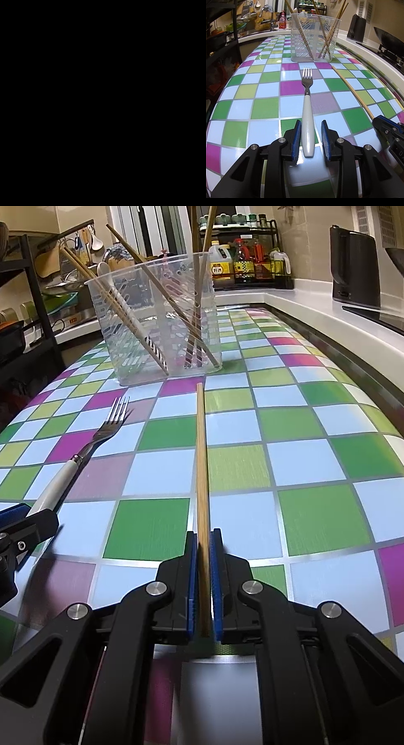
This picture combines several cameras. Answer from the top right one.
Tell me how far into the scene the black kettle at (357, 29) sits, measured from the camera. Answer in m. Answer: From the viewpoint of this photo, the black kettle at (357, 29) is 0.52 m away.
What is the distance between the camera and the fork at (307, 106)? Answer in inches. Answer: Looking through the camera, the fork at (307, 106) is about 6 in away.
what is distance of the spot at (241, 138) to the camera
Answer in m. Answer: Along the camera's viewing axis, the spot at (241, 138) is 0.11 m out.
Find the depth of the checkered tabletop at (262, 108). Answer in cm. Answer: Seen from the camera, the checkered tabletop at (262, 108) lies at a depth of 15 cm.
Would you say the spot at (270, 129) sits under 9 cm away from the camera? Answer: No.
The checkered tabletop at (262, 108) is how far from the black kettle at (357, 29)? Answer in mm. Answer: The distance separating the black kettle at (357, 29) and the checkered tabletop at (262, 108) is roughly 853 mm.
